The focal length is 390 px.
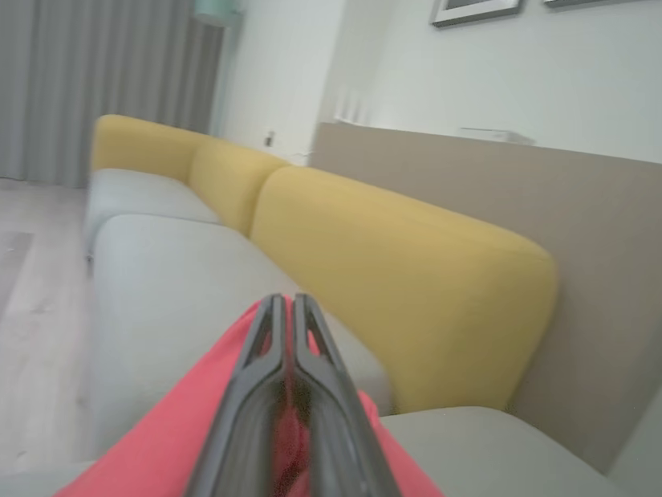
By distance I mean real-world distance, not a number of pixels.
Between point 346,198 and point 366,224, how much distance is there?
16.7cm

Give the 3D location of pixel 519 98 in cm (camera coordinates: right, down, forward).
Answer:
(64.4, -51.6, 144.6)

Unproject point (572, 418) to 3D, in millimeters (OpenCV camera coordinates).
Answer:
(546, 386, 914)

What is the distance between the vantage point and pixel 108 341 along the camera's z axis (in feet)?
2.36

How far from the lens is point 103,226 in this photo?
1.40 meters

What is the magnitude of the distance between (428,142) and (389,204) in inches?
15.45

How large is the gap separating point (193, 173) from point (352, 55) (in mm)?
1306

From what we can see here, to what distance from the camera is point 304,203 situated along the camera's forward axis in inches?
54.77

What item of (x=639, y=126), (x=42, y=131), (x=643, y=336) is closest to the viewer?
(x=643, y=336)

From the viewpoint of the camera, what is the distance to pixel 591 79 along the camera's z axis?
1258 mm

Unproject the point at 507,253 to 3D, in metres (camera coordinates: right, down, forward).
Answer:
(0.355, 0.011, 0.838)

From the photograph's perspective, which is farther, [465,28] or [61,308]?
[465,28]

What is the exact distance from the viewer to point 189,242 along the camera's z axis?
127.3 centimetres

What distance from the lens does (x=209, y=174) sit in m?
2.29

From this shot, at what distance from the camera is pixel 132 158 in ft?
8.42

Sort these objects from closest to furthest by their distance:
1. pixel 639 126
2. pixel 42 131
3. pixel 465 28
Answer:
pixel 639 126 → pixel 465 28 → pixel 42 131

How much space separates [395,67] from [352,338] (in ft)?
4.98

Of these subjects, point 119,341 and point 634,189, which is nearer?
point 119,341

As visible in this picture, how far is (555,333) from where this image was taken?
0.97m

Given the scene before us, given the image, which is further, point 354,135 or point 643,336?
point 354,135

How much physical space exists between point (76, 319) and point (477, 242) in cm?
132.2

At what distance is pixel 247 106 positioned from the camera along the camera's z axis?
2818mm

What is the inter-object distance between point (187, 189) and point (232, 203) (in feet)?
2.20
